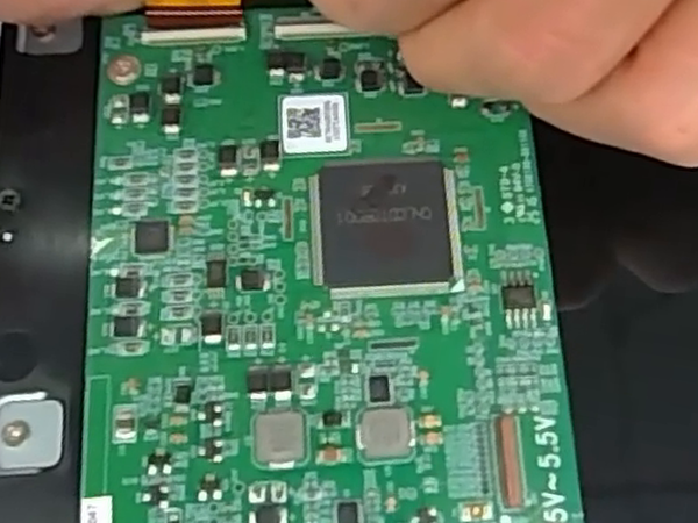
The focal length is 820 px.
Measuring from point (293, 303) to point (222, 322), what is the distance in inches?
0.43

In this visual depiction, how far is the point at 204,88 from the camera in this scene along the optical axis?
13.5 cm

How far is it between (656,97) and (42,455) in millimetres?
100

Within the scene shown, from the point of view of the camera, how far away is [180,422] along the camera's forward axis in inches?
4.65

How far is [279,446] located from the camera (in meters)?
0.115

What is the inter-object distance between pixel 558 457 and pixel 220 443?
48mm

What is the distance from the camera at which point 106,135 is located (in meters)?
0.133

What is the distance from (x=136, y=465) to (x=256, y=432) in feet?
0.057

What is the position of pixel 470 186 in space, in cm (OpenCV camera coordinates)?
(1.9, -1.2, 12.9)

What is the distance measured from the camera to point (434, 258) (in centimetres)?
12.5

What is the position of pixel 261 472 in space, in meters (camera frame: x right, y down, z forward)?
(-0.012, 0.030, 0.116)

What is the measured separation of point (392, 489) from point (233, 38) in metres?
0.077

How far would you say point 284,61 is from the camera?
13.5cm

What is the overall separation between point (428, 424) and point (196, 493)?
0.034 metres

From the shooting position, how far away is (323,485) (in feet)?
0.377

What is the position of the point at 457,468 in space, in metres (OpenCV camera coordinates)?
(0.016, 0.030, 0.115)

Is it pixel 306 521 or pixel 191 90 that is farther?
pixel 191 90

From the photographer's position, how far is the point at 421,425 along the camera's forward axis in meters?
0.117

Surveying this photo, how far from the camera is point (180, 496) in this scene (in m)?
0.115
